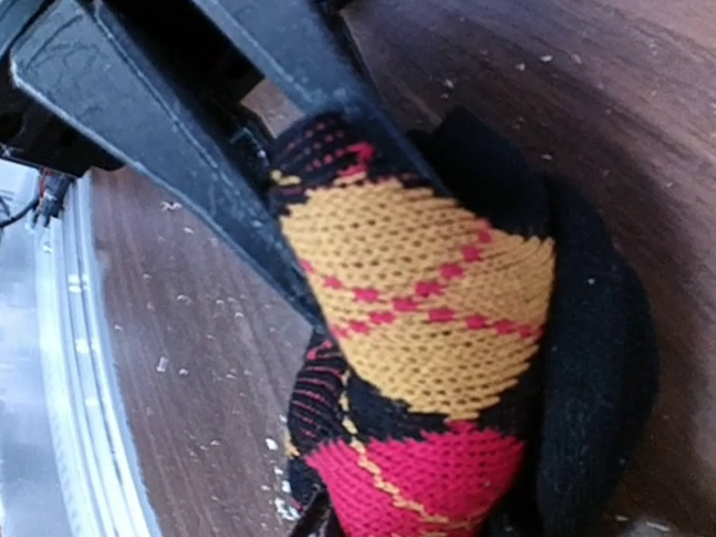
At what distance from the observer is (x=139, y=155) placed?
0.246 ft

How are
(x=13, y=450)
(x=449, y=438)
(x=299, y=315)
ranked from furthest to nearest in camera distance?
1. (x=13, y=450)
2. (x=299, y=315)
3. (x=449, y=438)

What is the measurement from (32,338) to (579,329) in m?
0.498

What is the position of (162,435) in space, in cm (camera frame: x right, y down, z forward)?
(-8.7, 7.4, 21.2)

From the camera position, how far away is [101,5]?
0.230 ft

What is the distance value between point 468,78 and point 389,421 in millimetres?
92

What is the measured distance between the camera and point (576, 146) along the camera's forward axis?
101 millimetres

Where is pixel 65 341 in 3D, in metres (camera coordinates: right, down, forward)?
(-0.214, 0.056, 0.337)

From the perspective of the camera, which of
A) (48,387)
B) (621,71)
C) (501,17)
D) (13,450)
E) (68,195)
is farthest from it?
(13,450)

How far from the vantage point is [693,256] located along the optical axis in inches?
3.21

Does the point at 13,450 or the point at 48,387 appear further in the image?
the point at 13,450

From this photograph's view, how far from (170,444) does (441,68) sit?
0.181 metres

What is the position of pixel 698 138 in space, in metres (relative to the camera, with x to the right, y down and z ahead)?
(0.065, -0.024, 0.083)

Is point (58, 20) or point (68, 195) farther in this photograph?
point (68, 195)

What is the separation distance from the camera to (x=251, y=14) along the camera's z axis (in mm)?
70

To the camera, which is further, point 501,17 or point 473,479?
point 501,17

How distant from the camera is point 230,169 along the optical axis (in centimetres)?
7.4

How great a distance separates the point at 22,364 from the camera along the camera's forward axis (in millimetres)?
458

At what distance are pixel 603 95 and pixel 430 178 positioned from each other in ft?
0.196

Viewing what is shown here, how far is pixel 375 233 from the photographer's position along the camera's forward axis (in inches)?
2.48

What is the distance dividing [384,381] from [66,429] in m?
0.341

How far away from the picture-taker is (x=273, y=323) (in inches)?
6.50

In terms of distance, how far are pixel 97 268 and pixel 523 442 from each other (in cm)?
30.4
